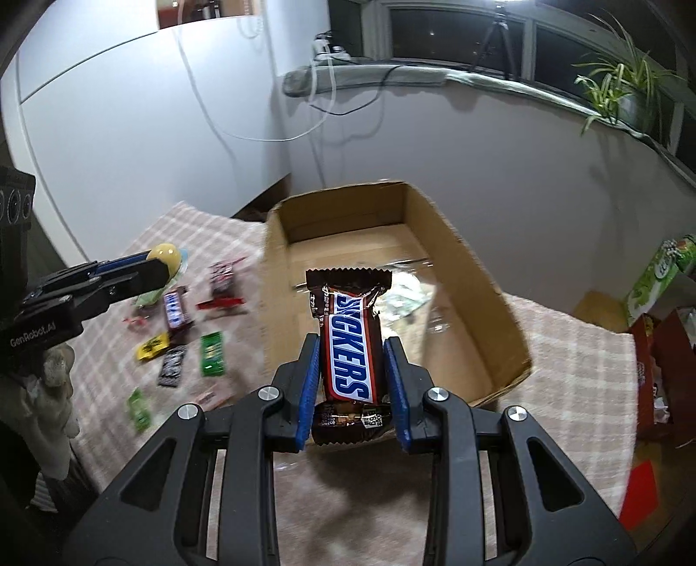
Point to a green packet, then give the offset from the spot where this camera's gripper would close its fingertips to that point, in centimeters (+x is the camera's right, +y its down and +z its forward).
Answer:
(212, 353), offset (-13.3, 3.8, 9.7)

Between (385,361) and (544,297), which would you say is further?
(544,297)

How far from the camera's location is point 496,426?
62mm

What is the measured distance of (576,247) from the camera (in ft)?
1.561

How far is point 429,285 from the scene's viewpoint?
0.736 ft

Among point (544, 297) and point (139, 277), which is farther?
point (544, 297)

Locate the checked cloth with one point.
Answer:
(209, 235)

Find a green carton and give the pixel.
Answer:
[656,278]

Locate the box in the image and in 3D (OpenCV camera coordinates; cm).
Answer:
(491, 296), at (11.0, 1.7, 18.7)

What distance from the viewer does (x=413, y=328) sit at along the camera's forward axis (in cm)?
19.4

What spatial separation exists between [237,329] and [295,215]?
0.144 m

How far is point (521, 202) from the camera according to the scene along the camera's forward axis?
1.632 ft

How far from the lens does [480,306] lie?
20.2cm

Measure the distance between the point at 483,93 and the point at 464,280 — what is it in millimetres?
428

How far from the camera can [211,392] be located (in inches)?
7.91

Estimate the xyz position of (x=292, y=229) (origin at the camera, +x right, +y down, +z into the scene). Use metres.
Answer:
(-0.069, -0.055, 0.315)

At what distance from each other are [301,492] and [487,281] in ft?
0.697

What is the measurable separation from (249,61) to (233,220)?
455mm

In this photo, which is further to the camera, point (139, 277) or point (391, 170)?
point (391, 170)

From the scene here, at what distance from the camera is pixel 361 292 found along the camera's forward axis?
13.1cm

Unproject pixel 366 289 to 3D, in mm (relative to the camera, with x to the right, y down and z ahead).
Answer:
(8, 7, 132)
